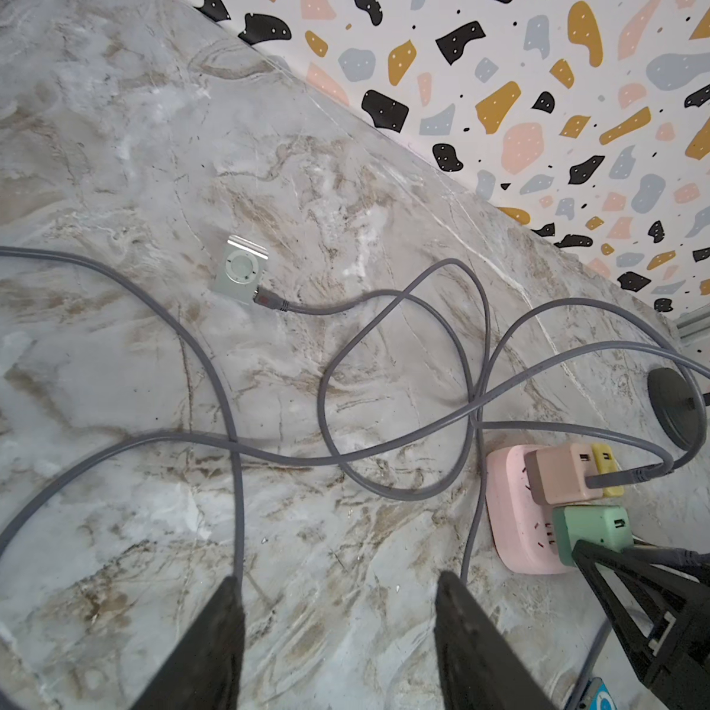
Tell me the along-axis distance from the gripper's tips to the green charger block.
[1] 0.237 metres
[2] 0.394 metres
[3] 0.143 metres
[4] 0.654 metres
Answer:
[3]
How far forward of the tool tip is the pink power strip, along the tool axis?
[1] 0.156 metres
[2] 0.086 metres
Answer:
[1]
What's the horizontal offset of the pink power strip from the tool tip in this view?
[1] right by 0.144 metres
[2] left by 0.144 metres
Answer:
[1]
